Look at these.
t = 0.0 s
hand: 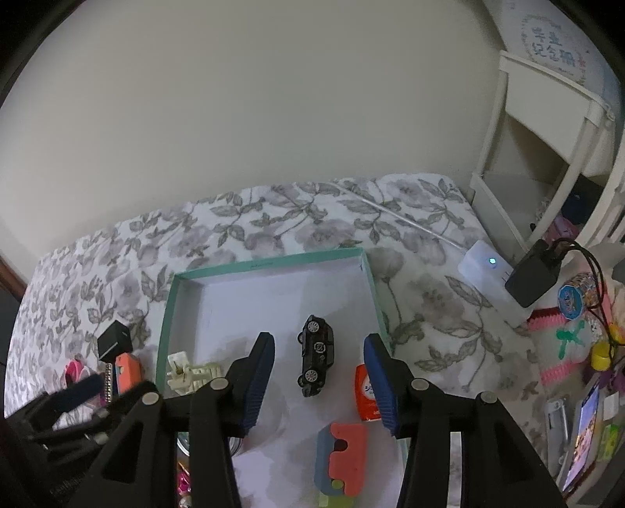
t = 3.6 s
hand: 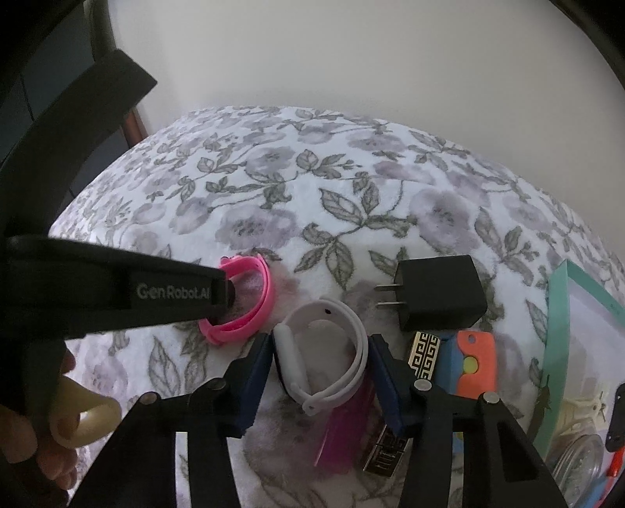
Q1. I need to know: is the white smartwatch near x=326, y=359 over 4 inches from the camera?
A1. Yep.

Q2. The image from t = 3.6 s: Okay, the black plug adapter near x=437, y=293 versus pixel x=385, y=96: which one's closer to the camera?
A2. The black plug adapter near x=437, y=293.

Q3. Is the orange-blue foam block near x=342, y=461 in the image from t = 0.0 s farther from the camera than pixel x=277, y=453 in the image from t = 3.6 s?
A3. Yep.

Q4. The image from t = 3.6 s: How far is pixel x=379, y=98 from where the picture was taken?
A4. Approximately 12.1 inches.

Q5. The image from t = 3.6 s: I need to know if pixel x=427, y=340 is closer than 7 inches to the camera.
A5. Yep.

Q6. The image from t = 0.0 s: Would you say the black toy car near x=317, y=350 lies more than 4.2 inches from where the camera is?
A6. Yep.

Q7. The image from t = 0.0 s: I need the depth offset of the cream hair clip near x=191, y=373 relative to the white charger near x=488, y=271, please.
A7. Approximately -1.9 inches.

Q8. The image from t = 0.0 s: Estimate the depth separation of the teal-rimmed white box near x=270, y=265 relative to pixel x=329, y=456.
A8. Approximately 4.4 inches.

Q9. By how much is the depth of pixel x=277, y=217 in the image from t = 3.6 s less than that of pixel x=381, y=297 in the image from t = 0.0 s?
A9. 2.1 inches.

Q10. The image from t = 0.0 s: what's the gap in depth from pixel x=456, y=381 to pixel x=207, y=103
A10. Approximately 3.0 inches.

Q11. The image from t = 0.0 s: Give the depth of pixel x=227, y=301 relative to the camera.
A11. Approximately 10.4 inches.

